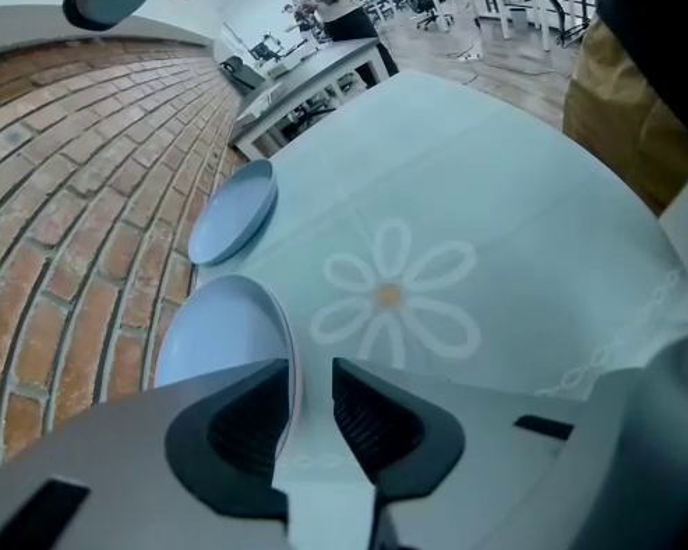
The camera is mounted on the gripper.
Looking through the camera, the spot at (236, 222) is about 385 millimetres away.
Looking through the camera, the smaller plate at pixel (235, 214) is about 404 millimetres away.
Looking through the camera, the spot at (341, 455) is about 162 millimetres away.
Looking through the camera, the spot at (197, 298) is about 269 millimetres away.
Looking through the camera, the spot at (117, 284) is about 230 millimetres away.
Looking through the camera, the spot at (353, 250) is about 245 millimetres away.
